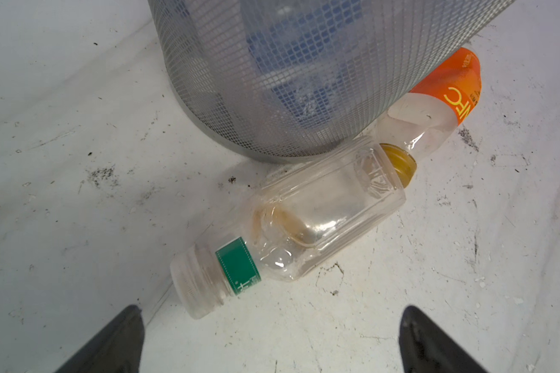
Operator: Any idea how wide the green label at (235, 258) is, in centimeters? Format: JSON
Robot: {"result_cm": 1.9}
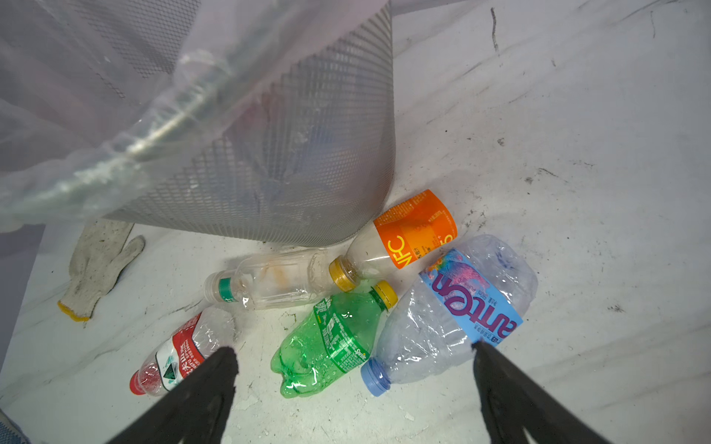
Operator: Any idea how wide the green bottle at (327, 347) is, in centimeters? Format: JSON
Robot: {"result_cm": 7.8}
